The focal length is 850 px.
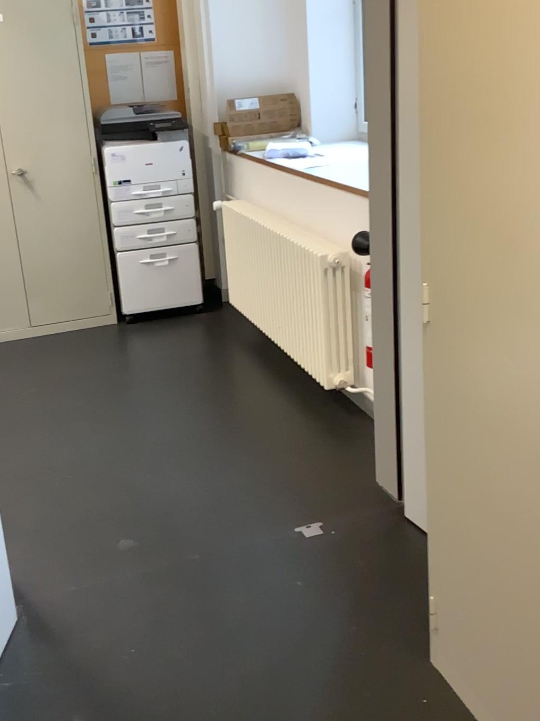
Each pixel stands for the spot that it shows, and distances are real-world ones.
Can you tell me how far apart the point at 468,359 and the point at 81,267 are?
3.51m

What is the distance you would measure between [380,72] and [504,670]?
1.62m

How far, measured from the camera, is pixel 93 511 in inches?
118

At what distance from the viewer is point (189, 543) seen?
2.78 m

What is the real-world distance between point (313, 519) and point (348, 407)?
918 millimetres

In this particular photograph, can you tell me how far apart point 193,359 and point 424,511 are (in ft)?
7.79

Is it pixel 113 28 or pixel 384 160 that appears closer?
pixel 384 160

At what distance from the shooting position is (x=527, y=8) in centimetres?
134

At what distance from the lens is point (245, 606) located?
2.46 m

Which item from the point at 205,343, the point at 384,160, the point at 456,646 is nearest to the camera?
the point at 456,646

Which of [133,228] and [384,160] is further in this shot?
[133,228]

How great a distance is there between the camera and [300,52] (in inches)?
188

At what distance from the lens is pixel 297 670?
2208 mm

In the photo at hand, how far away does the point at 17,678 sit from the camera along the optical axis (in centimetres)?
222

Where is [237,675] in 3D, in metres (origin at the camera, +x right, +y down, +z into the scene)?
(-0.08, 0.79, 2.20)

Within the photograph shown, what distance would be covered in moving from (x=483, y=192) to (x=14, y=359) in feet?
11.3

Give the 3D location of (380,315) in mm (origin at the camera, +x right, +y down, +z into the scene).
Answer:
(360, -147, 2770)

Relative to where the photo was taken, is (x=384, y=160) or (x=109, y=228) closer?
(x=384, y=160)

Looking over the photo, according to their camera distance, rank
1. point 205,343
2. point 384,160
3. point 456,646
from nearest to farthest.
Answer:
point 456,646, point 384,160, point 205,343

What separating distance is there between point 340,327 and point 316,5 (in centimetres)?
222

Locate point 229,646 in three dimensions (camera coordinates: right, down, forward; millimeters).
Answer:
(-109, 752, 2299)

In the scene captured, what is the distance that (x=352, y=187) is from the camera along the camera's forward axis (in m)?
3.73

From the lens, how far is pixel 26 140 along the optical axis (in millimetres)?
4538
